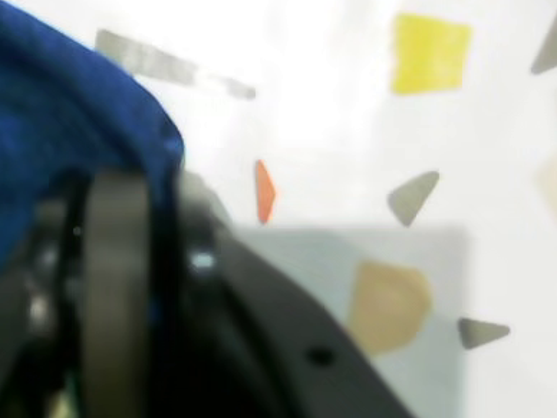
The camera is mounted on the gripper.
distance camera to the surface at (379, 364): 108 millimetres
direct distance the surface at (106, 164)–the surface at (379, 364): 45 millimetres
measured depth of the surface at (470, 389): 109 millimetres
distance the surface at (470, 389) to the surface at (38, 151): 65 millimetres
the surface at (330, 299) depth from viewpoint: 108 millimetres
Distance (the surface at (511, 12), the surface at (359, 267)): 36 millimetres
